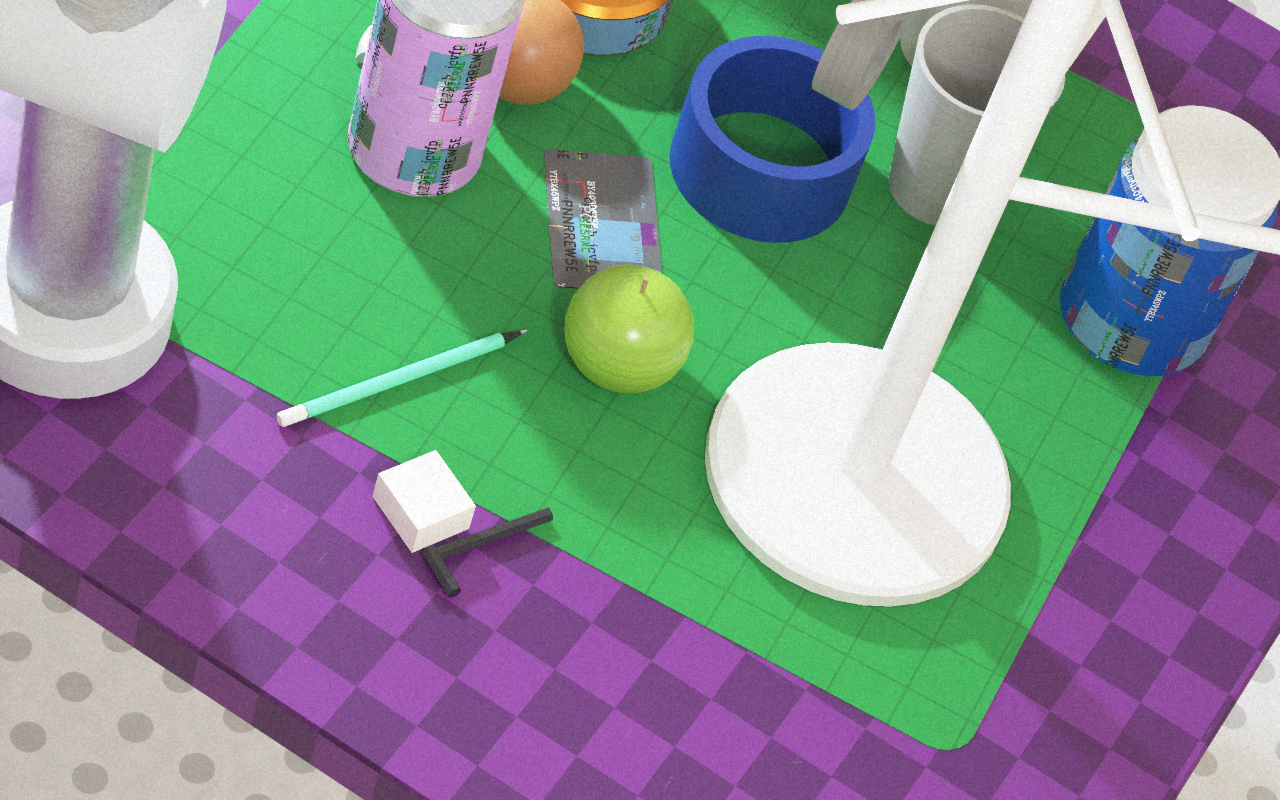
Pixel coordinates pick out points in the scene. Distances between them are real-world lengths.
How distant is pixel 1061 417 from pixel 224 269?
406mm

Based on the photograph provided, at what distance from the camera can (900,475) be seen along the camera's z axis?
5.598ft

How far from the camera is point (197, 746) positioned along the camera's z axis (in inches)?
103.28

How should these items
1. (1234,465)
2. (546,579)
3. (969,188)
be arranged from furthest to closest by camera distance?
(1234,465) > (546,579) > (969,188)

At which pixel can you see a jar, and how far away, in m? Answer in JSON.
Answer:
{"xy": [1163, 276], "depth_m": 1.729}

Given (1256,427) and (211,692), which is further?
(1256,427)

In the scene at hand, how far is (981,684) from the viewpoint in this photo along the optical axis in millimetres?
1661

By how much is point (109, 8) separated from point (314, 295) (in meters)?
0.265

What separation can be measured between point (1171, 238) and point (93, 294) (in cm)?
49.7

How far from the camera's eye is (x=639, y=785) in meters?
1.591

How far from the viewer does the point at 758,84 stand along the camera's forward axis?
1828 millimetres

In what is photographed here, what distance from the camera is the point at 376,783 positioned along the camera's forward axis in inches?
62.05

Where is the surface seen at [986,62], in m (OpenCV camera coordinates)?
(0.171, -0.166, 1.810)

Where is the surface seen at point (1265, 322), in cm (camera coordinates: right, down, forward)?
(31.2, -3.9, 183.3)

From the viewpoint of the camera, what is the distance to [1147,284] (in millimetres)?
1737

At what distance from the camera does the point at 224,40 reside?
5.906ft

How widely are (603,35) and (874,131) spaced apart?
0.147m
